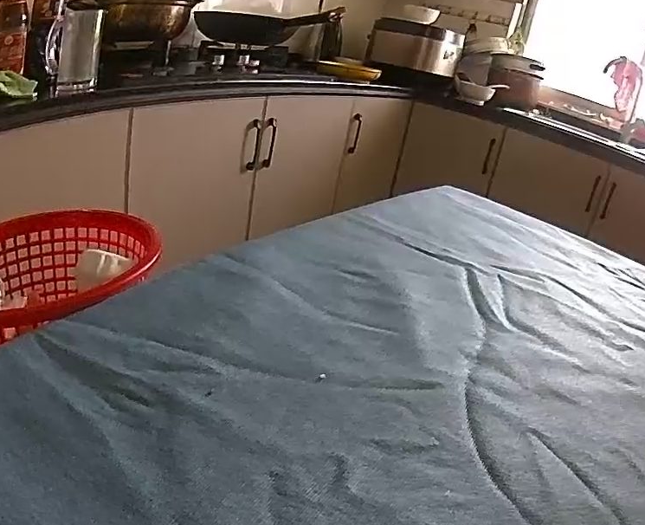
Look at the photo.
(1) What's the z-distance of point column 120, row 480 from the camera?
Solution: 201 millimeters
(2) How much more distant from the viewpoint is point column 395, row 61 than point column 218, row 224?
Solution: 545 millimeters
(3) Quick one: point column 395, row 331 or point column 463, row 107, which is farther out from the camera?
Solution: Point column 463, row 107
(4) I'm wondering how far point column 395, row 331 is from point column 86, row 105.
Solution: 796 millimeters
(5) How far off is point column 407, row 345 from whoever took this picture?
Solution: 332 millimeters
(6) Work out how far point column 86, row 105 is from the camera's viewpoint.
Solution: 875 millimeters
